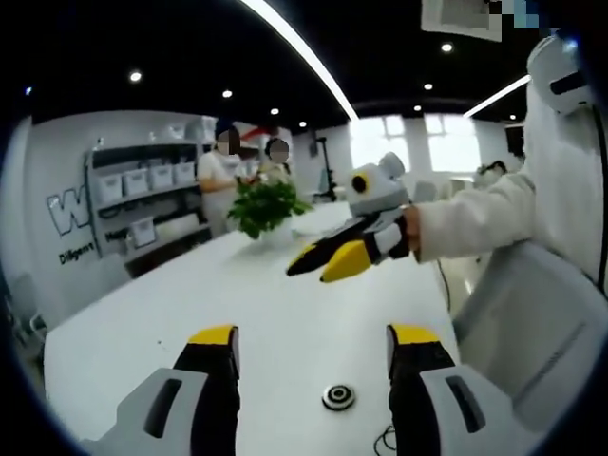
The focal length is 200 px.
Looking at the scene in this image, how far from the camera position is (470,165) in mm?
3826

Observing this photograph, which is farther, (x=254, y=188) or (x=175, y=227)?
(x=175, y=227)

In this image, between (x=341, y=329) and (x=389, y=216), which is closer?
(x=389, y=216)

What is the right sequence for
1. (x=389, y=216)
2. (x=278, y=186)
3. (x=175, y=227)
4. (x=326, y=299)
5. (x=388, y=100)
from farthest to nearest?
(x=388, y=100), (x=175, y=227), (x=278, y=186), (x=326, y=299), (x=389, y=216)

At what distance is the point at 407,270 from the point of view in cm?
51.5

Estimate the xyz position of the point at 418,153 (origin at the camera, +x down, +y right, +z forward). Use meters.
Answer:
(-2.013, 2.760, 4.283)

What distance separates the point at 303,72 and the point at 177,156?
2485 mm

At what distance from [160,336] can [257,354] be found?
0.270 meters

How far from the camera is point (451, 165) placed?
4.039 metres

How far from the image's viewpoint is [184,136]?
2.158 metres

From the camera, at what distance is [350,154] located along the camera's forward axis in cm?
486.2

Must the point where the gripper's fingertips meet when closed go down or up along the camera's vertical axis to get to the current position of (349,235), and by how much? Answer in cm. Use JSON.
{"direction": "up", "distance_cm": 5.6}

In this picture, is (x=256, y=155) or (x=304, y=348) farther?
(x=256, y=155)

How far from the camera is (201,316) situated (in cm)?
42.6

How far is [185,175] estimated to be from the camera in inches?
76.00

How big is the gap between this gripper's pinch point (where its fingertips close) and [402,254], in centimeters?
19.2

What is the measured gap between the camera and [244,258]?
80.4 centimetres

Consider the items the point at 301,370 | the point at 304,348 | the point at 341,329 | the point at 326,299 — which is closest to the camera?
the point at 301,370

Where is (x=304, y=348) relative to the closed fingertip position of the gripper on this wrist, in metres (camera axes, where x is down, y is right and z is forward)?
(0.145, -0.012, 0.199)

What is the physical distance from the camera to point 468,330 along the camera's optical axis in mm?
250

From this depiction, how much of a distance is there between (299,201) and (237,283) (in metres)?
0.418

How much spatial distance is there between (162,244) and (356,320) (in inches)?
88.36

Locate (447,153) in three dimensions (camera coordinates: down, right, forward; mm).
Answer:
(-2038, 3549, 3978)

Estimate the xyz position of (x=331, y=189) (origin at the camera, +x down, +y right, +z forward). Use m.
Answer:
(-0.492, 0.245, 2.239)

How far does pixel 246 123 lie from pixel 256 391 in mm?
4402

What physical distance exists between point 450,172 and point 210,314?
561.4 centimetres

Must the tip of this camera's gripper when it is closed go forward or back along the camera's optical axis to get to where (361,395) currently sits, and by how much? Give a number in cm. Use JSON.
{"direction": "forward", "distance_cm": 8.8}
